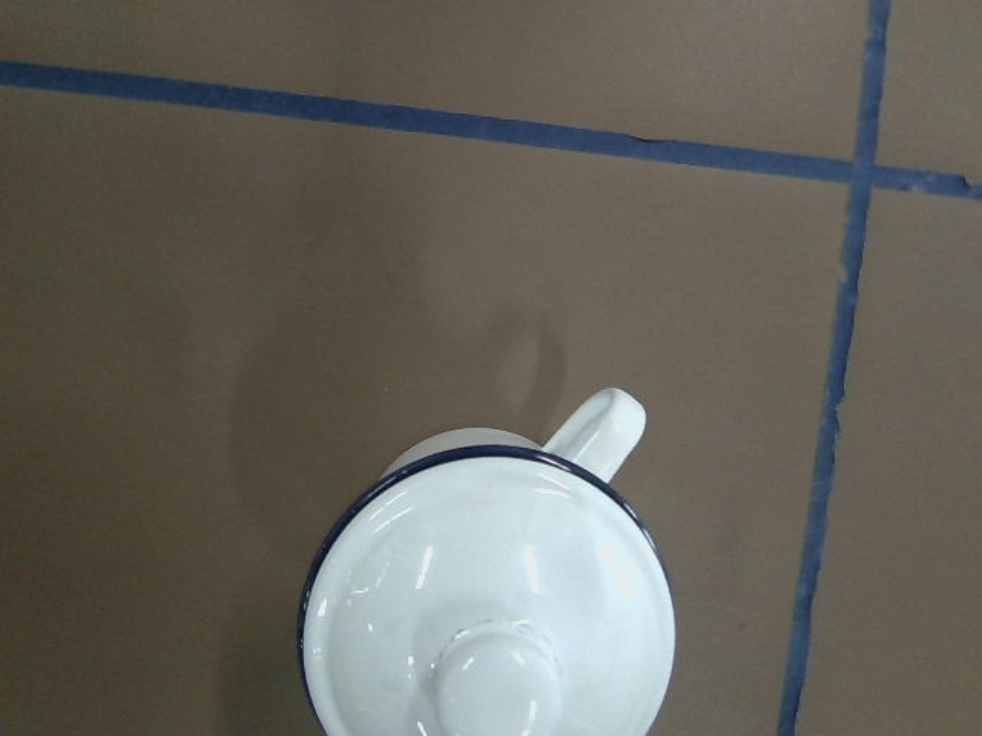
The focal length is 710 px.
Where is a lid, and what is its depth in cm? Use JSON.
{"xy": [485, 597], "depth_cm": 18.5}
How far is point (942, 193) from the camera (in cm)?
31.1
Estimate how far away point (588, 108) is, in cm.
30.1
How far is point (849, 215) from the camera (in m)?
0.310
